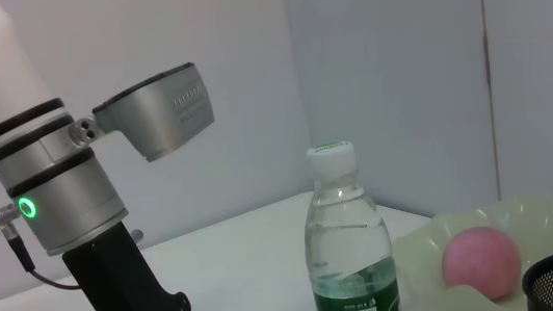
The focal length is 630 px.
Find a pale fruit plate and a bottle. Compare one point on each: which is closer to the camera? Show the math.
Pale fruit plate: at (545, 227), depth ≈ 57.0 cm
Bottle: at (351, 266), depth ≈ 41.3 cm
Comparison: 41.3 < 57.0
Answer: bottle
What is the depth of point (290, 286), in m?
0.662
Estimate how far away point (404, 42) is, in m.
0.709
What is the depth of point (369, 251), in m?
0.413
